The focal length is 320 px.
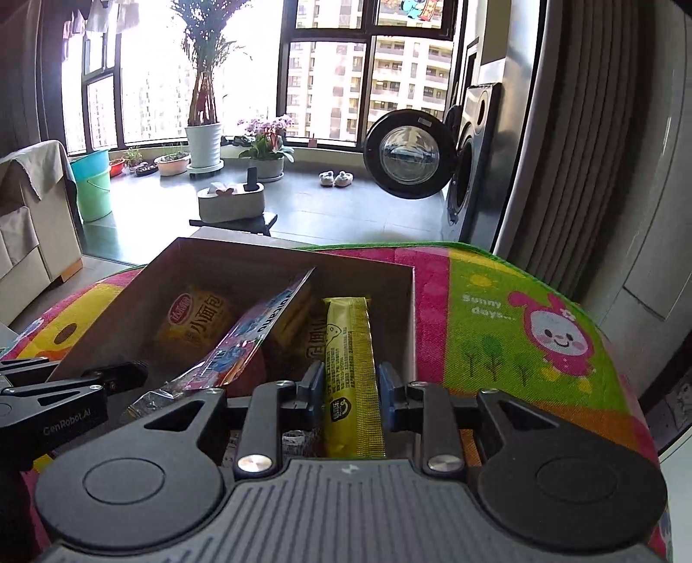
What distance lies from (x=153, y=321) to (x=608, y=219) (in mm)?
938

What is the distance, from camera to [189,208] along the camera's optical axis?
173.6 cm

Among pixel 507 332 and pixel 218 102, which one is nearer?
pixel 507 332

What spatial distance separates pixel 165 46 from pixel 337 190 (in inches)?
91.19

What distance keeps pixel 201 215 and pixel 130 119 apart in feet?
8.99

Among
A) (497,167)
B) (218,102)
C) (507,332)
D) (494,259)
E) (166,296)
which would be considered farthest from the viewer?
(218,102)

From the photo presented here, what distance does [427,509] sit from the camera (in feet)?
0.14

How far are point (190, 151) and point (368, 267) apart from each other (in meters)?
2.55

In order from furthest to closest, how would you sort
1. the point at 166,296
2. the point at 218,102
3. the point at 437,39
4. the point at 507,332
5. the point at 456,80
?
the point at 218,102 → the point at 456,80 → the point at 437,39 → the point at 507,332 → the point at 166,296

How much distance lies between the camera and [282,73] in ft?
6.85

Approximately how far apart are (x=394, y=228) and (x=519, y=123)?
1.06 metres

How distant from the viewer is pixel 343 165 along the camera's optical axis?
2.42 metres

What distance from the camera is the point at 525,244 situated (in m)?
0.74

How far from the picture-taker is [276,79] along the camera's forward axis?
2.12m

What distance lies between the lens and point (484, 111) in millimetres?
970

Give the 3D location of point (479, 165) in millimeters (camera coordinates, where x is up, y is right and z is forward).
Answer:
(464, 474, 1045)

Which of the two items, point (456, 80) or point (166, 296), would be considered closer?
point (166, 296)

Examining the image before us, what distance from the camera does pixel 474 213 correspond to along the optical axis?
1.15 m

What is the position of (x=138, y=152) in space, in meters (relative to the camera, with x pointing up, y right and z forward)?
(1.416, -2.144, 2.508)

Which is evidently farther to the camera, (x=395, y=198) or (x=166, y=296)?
(x=395, y=198)

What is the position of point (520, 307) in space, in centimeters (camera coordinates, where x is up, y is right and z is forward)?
(-1.6, 18.3, 31.2)

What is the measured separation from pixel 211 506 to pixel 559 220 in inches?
34.09

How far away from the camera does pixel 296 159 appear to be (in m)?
2.44
